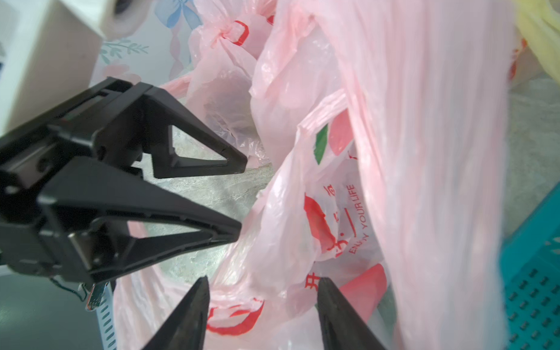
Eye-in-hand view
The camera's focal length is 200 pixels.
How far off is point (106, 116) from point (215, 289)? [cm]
10.8 centimetres
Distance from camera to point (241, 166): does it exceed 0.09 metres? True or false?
true
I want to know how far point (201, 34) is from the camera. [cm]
25.6 centimetres
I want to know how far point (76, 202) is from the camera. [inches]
2.7 inches
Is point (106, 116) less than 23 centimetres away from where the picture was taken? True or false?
true
